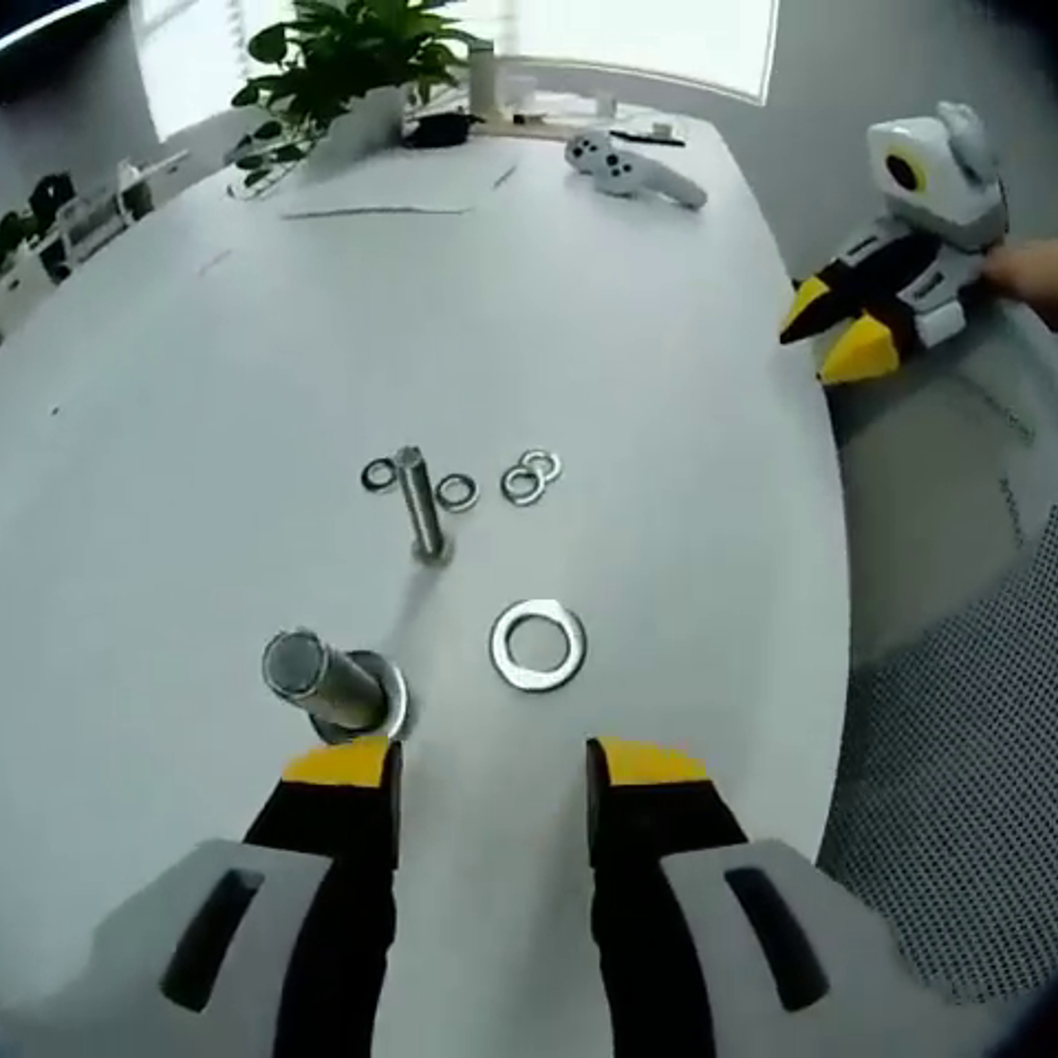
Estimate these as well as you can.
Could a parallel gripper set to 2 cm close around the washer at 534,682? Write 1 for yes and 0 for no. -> 0
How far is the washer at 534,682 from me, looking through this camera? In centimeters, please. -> Approximately 16.1 cm.
